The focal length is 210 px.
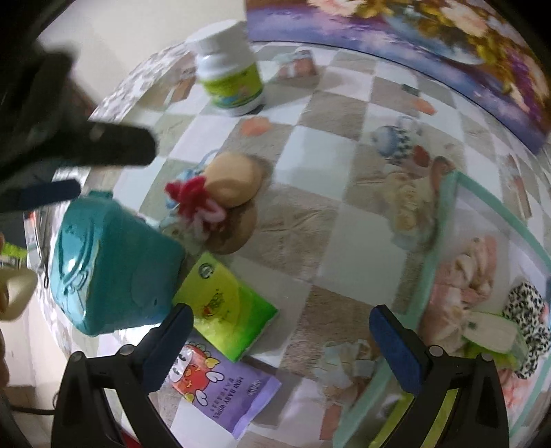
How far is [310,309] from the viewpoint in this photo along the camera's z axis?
14.2 cm

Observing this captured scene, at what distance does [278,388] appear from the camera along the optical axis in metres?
0.130

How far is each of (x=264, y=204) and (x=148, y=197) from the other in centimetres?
12.6

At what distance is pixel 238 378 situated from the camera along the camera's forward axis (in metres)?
0.121

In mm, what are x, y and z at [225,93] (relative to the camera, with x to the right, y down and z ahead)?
(-51, -143, 161)

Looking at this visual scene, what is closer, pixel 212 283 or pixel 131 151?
pixel 131 151

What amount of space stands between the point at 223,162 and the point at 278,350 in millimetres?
152

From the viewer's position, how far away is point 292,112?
0.188 m

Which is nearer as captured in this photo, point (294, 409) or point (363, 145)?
point (294, 409)

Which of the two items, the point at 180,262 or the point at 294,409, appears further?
the point at 180,262

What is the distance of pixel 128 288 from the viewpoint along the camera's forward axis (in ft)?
0.325

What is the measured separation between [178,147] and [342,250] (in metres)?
0.198

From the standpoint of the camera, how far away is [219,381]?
0.391ft

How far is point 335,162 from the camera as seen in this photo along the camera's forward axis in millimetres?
167

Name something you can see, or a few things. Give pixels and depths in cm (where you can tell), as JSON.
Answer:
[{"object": "box", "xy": [447, 220], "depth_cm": 11.0}, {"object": "pink ruffled cloth", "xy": [461, 275]}, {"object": "red scrunchie", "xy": [196, 203], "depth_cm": 14.6}, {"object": "teal case", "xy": [110, 269], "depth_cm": 8.3}, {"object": "leopard-print scrunchie", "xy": [527, 310]}, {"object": "pale green packet", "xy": [492, 331]}]

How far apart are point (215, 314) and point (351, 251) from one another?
0.341 feet

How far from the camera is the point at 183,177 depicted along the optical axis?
185 mm

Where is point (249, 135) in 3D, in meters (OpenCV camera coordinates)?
(-0.029, -0.105, 0.187)
